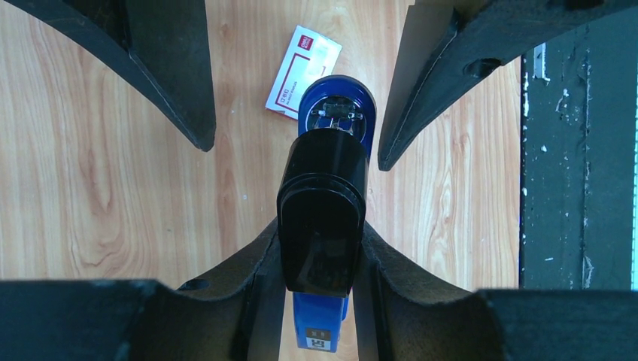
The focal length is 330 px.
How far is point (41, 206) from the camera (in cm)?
24.2
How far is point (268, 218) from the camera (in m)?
0.269
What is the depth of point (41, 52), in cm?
23.6
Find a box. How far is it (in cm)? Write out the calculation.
Position in the image: (313, 52)
Endpoints: (287, 115), (319, 34)
Apparent size = √((319 − 287)² + (115 − 34)²) = 87 px
Physical size ≈ 6.8 cm
Depth = focal length × physical size / apparent size = 330 × 6.8 / 87 = 25.8 cm
